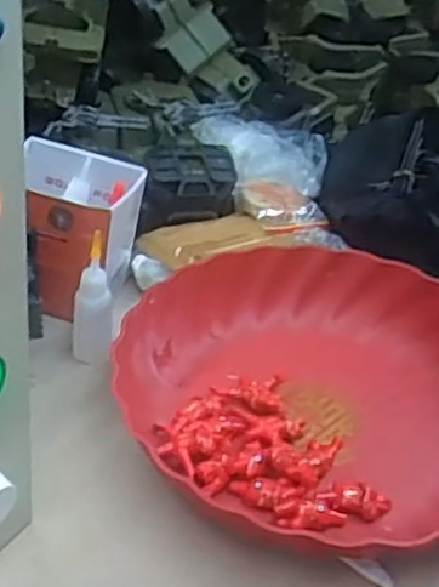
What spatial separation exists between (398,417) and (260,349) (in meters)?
0.102

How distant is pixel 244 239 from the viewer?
61.9cm

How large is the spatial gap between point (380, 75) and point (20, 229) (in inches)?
23.55

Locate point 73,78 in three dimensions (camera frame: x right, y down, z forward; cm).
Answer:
(-12.0, -17.3, 65.1)

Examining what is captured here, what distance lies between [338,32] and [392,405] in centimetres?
50.4

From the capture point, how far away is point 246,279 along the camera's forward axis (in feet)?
1.862

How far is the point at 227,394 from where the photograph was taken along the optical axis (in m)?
0.512

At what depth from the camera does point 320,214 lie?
2.145 feet

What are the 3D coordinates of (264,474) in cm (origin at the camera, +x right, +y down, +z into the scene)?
(2.6, 10.6, 46.0)

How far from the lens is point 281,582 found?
419 millimetres

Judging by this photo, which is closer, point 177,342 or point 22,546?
point 22,546

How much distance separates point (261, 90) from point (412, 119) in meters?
0.133

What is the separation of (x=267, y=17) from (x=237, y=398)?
0.526 metres

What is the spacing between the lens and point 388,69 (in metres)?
0.841

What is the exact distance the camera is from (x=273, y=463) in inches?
18.14

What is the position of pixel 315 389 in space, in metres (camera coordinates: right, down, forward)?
(0.062, 0.065, 0.534)

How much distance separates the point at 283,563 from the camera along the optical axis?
0.428 meters

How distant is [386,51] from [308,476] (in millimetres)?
580

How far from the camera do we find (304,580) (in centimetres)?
42.0

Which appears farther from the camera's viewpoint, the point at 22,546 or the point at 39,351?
the point at 39,351
